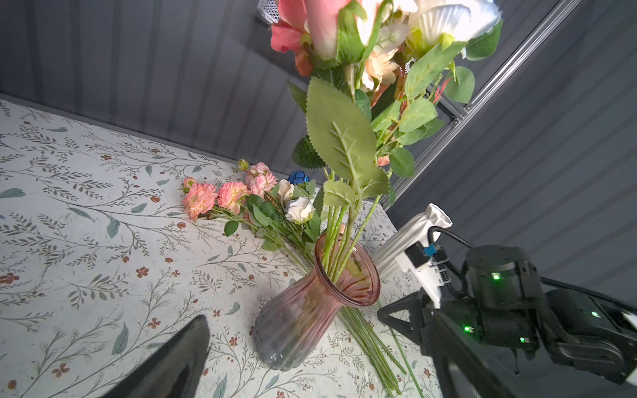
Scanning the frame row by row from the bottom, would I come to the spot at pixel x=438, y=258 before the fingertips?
no
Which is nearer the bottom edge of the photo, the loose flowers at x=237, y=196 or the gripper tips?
the gripper tips
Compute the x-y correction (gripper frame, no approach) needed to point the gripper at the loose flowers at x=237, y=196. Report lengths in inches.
left by 6.8 inches, down by 5.0 inches
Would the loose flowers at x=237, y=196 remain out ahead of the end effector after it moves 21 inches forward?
no
